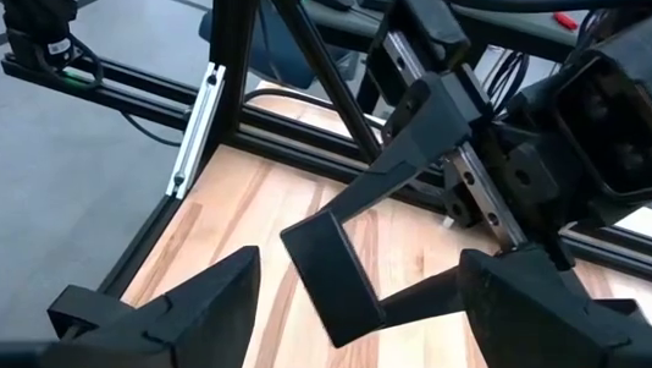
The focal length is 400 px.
the spot at pixel (31, 114) distance from lens (meters)	1.658
the spot at pixel (628, 7) distance from lens (meters)	0.151
the spot at pixel (33, 149) distance from lens (meters)	1.527
the spot at pixel (614, 333) distance from lens (meters)	0.062
the spot at pixel (60, 283) distance from lens (meters)	1.189
